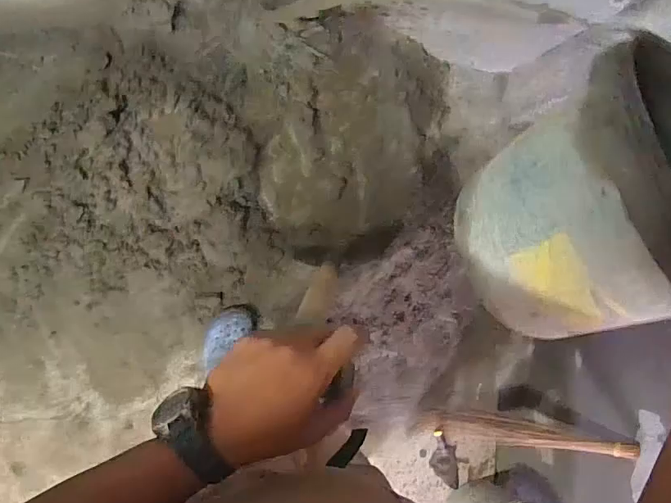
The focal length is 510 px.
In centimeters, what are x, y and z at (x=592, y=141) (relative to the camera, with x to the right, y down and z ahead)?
(22.5, -10.6, 40.2)

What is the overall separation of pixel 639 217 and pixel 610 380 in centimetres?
107.5

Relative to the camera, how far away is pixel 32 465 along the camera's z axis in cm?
114.2

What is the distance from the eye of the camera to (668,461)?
1.128 ft

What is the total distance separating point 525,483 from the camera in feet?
5.083

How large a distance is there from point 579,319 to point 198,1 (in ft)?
3.766

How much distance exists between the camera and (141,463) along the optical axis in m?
0.339

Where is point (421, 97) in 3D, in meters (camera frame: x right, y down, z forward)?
(0.240, -0.453, 1.406)

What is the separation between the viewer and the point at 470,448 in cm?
151.0

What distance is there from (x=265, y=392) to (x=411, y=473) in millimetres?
1259

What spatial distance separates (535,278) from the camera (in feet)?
1.705

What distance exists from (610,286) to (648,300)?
0.042 metres

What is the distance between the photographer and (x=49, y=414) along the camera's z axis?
1170 millimetres

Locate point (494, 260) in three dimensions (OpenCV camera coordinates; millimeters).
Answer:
(182, 7, 559)

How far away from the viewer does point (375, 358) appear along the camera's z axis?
1.444 meters

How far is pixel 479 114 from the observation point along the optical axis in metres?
1.550
